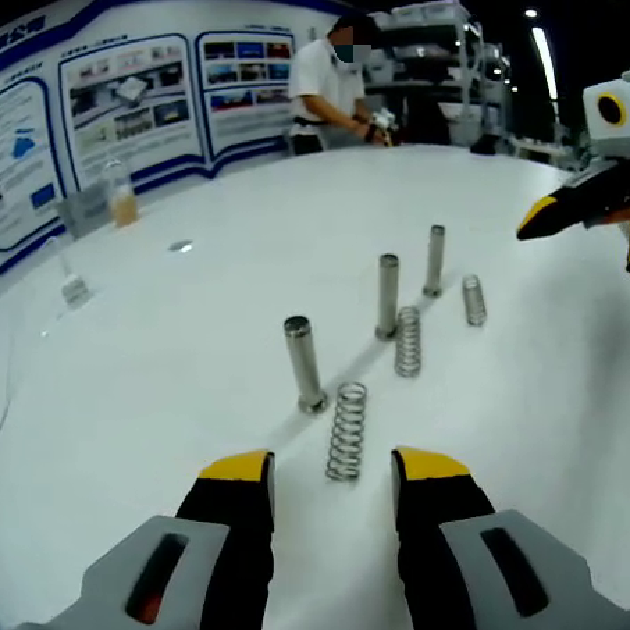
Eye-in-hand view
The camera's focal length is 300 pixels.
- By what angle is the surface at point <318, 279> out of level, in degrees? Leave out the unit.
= 0
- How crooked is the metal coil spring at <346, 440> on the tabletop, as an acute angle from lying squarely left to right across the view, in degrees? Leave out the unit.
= 81
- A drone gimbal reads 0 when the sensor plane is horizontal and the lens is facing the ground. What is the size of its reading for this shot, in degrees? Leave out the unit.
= 53
